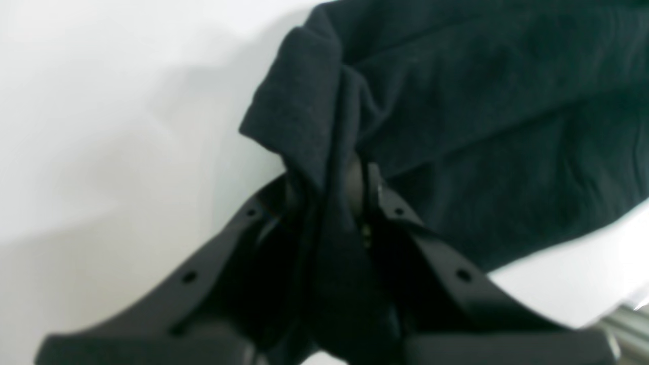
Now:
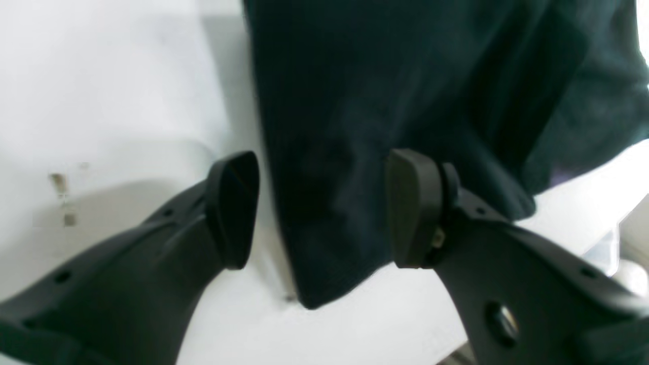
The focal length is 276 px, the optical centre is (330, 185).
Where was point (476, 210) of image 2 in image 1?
on the gripper
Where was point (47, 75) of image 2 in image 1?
out of view
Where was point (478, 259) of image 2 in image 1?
on the gripper
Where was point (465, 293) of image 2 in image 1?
on the gripper
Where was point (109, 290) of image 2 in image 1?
on the gripper
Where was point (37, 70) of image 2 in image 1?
out of view
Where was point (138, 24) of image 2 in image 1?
out of view
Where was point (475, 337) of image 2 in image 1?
on the gripper
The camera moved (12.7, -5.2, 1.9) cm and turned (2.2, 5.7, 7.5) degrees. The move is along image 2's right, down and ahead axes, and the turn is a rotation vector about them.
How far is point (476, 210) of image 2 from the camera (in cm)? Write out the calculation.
Same point in image 1: it moves with the camera, so can't triangulate
Depth: about 7.8 cm
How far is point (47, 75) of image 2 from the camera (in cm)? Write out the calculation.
Same point in image 1: out of view, so can't triangulate
Depth: about 11.6 cm
